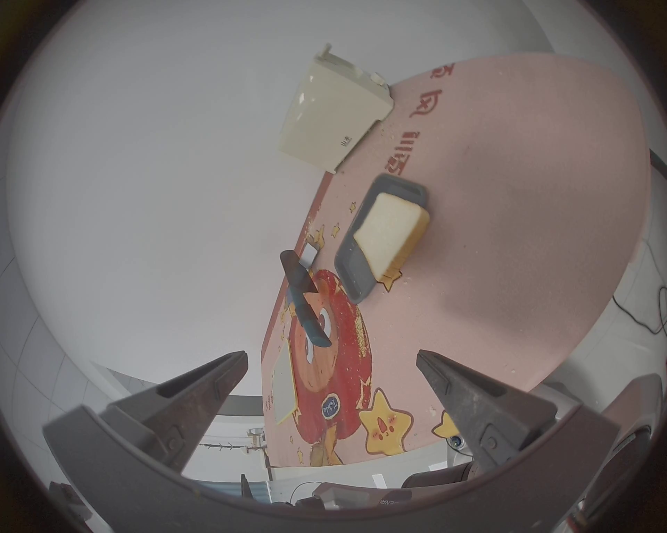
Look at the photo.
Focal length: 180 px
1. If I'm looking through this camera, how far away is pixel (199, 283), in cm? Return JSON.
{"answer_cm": 61.4}
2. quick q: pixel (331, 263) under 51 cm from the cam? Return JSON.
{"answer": true}
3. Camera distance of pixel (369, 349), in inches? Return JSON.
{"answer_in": 7.7}
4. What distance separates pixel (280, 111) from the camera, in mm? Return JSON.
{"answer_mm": 383}
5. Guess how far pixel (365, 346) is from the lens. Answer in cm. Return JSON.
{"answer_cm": 20.2}
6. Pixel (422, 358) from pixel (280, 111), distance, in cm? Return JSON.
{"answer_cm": 59.0}
